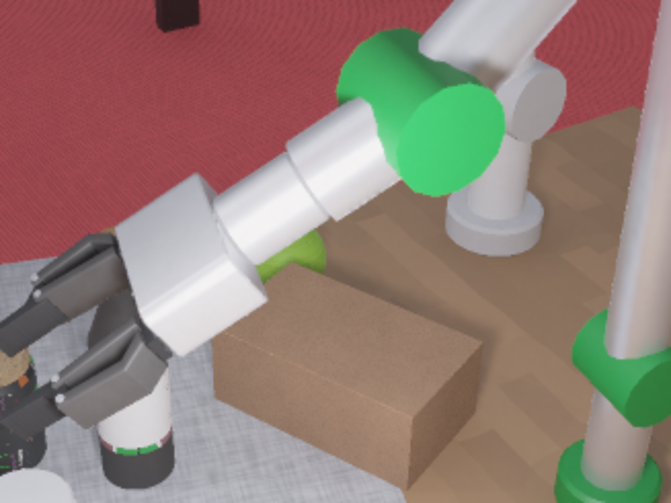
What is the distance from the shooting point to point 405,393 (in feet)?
3.361

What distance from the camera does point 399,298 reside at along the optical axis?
126.8 cm

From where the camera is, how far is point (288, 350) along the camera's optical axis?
1.067 meters

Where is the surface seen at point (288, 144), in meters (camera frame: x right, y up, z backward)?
(-0.025, 0.057, -0.676)

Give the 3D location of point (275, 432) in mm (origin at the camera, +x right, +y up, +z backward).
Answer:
(-52, -158, -1105)

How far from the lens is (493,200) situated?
4.307 ft

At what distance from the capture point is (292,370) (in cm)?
105.7

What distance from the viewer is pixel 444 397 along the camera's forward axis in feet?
3.430

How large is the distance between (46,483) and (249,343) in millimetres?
232

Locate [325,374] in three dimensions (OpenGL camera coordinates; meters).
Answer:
(-0.008, -0.102, -1.042)

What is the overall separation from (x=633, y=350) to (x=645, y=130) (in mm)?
178

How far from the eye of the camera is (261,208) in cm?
66.9

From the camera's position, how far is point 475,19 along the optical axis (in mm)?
659

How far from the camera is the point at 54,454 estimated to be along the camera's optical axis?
3.539 feet
